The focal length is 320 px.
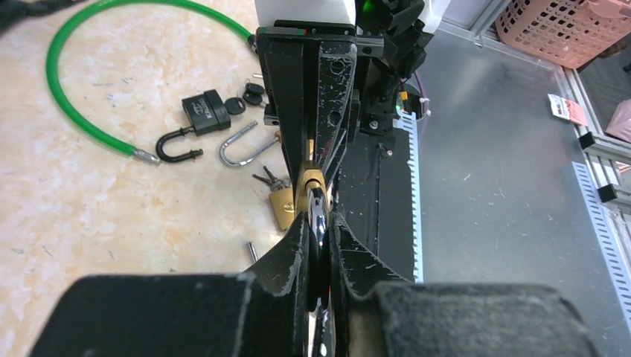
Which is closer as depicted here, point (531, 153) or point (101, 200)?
point (101, 200)

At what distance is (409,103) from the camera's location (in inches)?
22.69

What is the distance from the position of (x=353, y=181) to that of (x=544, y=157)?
41.2 cm

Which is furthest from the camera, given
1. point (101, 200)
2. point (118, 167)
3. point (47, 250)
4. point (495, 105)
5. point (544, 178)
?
point (495, 105)

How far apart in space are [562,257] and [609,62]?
357.2 cm

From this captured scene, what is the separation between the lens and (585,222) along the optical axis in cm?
55.5

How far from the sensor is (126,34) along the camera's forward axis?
0.474m

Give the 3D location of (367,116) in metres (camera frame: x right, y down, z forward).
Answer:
(0.075, -0.099, 0.512)

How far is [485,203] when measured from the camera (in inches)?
20.09

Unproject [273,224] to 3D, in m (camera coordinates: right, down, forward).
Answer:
(-0.059, 0.058, 0.400)

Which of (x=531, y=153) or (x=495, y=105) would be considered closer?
(x=531, y=153)

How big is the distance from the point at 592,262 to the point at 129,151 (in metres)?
0.703

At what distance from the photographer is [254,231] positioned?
0.389m

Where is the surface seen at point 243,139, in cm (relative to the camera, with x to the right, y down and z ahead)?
(-10.7, -5.4, 44.6)

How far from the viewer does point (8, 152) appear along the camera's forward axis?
1.155 ft

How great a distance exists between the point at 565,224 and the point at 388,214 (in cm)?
33.3

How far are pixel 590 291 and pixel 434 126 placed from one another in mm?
347

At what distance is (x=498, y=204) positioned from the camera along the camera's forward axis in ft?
1.695

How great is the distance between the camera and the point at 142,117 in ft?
1.371

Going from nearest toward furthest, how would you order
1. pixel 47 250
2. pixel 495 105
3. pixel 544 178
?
pixel 47 250, pixel 544 178, pixel 495 105

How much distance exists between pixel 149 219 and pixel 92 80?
217mm

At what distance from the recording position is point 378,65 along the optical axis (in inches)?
19.29

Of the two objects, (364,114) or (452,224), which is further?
(364,114)
